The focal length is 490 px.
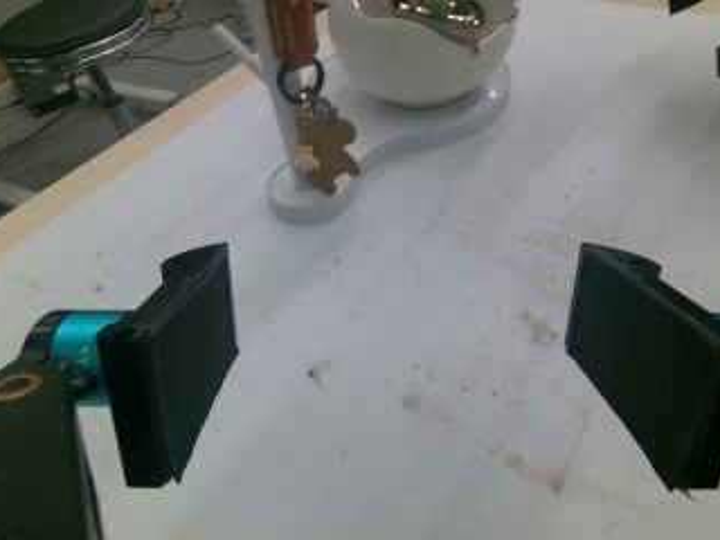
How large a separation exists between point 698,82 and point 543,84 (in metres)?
0.118

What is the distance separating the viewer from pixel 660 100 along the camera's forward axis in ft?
1.233

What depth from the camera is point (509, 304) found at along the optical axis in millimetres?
258

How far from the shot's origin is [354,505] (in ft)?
0.658

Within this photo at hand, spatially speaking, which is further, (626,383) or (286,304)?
(286,304)

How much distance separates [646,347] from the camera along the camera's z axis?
0.084m

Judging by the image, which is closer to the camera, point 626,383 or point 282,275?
point 626,383

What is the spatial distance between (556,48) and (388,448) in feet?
1.322

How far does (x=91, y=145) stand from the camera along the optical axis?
163.2cm

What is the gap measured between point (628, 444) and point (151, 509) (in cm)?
20.5

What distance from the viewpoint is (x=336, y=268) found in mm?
288

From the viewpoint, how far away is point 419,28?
29.9 cm

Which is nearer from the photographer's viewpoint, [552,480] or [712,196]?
[552,480]

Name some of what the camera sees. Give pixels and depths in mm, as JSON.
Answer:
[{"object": "keychain", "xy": [327, 156], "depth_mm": 292}]

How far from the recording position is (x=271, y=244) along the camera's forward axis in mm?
309

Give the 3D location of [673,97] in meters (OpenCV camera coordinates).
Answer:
(0.243, -0.133, 0.376)

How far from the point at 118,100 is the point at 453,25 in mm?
1096

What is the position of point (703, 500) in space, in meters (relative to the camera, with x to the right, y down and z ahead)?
(0.133, 0.089, 0.188)
